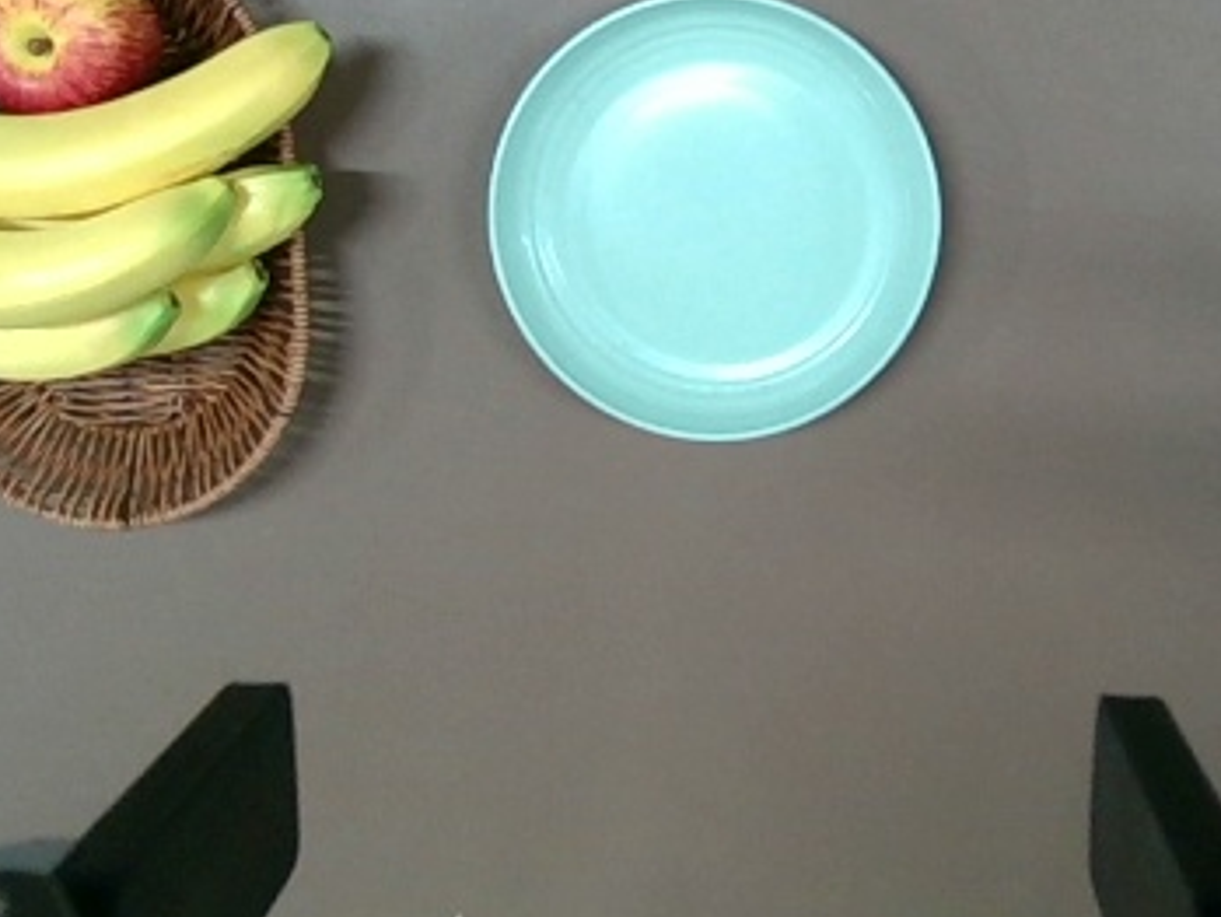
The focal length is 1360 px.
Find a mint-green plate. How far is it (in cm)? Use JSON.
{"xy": [715, 218], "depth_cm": 61.7}
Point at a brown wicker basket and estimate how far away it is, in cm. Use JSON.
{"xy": [131, 446], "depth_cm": 63.8}
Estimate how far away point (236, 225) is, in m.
0.562
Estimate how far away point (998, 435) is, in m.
0.632
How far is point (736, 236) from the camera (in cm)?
61.8
